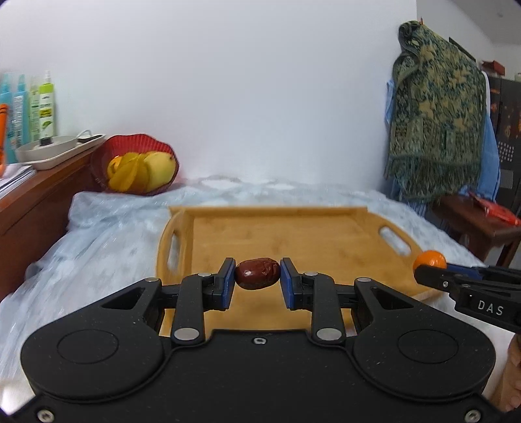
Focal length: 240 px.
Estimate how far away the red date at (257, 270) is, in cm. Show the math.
Actual span: about 1.9 cm
Endpoints: (255, 258), (260, 289)
Span in pixels = sqrt((260 - 255)^2 + (289 - 258)^2) = 31 px
Distance = focal length * actual span / span in pixels = 240 * 1.9 / 31 = 14.7 cm
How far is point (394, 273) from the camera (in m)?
0.305
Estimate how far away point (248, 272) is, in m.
0.138
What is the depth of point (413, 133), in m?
0.663
